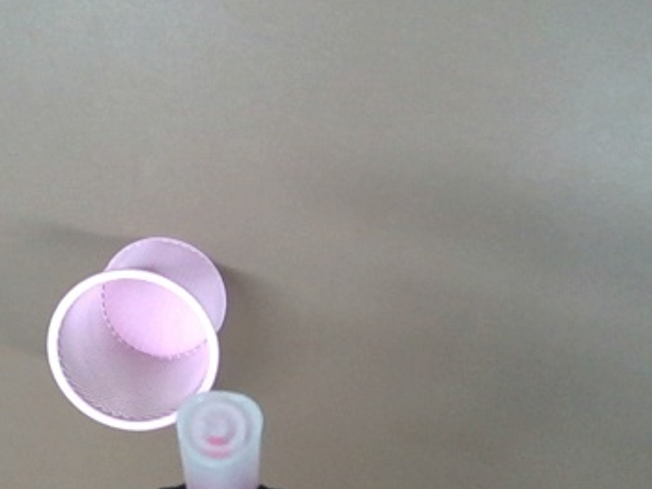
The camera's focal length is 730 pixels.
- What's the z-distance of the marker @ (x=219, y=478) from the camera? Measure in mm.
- About 139 mm
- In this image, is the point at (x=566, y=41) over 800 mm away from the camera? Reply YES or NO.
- NO
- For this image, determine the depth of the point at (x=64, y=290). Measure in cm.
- About 46.0 cm
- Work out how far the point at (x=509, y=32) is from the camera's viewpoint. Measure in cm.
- About 44.0 cm
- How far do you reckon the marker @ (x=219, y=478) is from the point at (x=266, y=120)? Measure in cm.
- About 32.8 cm
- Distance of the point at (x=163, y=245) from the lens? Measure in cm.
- About 44.5 cm
